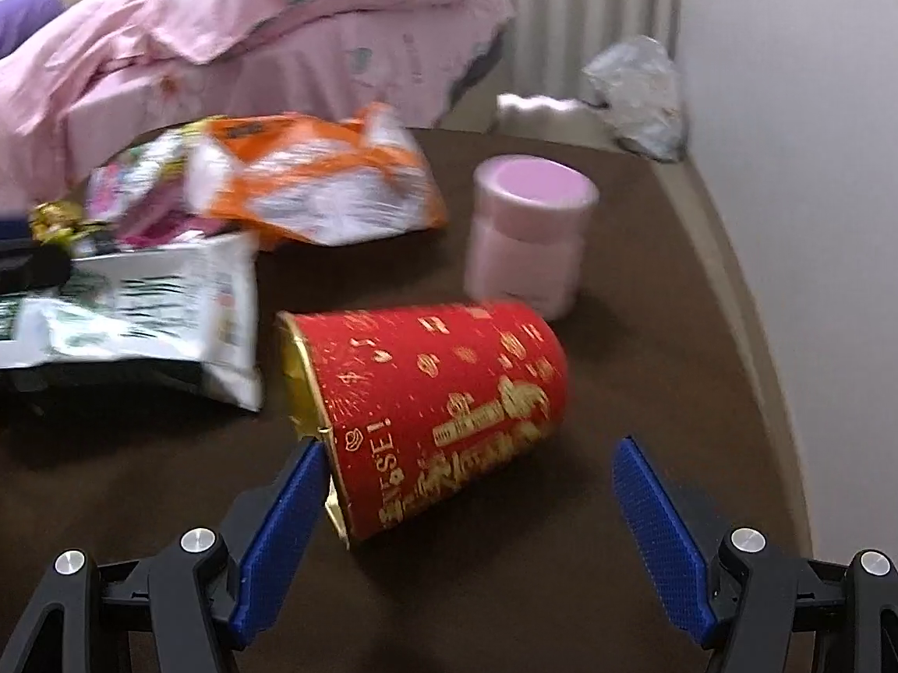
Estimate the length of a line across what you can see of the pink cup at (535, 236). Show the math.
Real size ≈ 5.3 cm
Opposite edges: (473, 222), (582, 247)
Apparent size = √((582 - 473)² + (247 - 222)²) = 112 px
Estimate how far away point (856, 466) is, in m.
0.464
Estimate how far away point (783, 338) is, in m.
0.755
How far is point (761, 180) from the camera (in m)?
0.899
